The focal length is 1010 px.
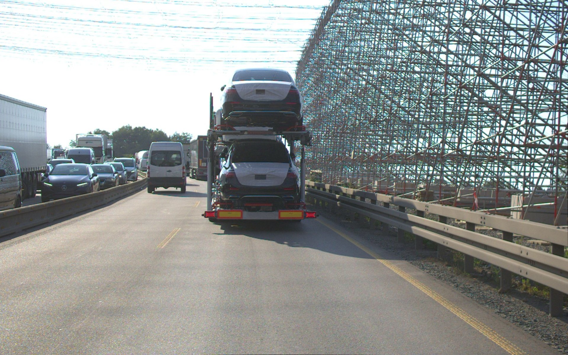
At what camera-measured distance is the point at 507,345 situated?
8.68m

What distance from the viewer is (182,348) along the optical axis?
8314 mm

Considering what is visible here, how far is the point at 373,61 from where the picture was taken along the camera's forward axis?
60938 millimetres

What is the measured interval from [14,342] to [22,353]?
0.41 meters

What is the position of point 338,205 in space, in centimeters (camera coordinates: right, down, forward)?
(191, 106, 3416)

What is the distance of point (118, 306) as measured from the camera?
35.2 feet

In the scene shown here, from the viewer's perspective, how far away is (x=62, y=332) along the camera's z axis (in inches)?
356

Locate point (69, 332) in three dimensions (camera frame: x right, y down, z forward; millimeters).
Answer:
(-1901, 1413, 9083)

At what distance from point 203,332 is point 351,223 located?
57.1ft

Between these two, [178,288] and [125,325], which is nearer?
[125,325]

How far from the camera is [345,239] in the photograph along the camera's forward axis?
20876 mm

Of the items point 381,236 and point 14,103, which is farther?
point 14,103

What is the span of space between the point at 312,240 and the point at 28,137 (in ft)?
74.2

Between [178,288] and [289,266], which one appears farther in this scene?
[289,266]

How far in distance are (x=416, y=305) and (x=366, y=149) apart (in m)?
52.3

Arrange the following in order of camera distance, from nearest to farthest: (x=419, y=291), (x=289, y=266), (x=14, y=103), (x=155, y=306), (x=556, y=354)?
1. (x=556, y=354)
2. (x=155, y=306)
3. (x=419, y=291)
4. (x=289, y=266)
5. (x=14, y=103)

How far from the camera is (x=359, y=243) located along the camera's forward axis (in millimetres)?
19681

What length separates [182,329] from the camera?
9.41 meters

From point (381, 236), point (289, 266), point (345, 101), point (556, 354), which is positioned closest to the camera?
point (556, 354)

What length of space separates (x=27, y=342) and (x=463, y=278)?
6943mm

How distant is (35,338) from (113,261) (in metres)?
6.97

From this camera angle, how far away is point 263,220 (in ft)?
73.0

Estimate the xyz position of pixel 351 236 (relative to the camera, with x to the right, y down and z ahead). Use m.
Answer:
(1.46, 1.32, 21.50)
